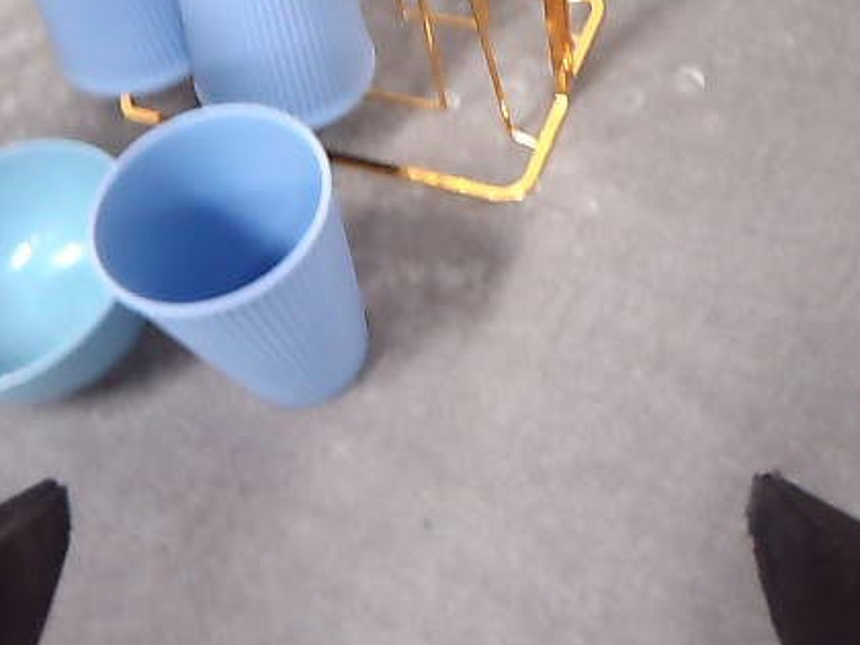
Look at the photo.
Give me the width of the cup at (216, 222), please.
[A] 11 cm
[B] 16 cm
[C] 8 cm
[D] 5 cm
[C] 8 cm
Need the cup at (216, 222)'s length.
[A] 43 cm
[B] 86 cm
[C] 21 cm
[D] 11 cm
[D] 11 cm
What's the distance to the cup at (216, 222) from the camera position?
[A] 9 cm
[B] 18 cm
[C] 35 cm
[C] 35 cm
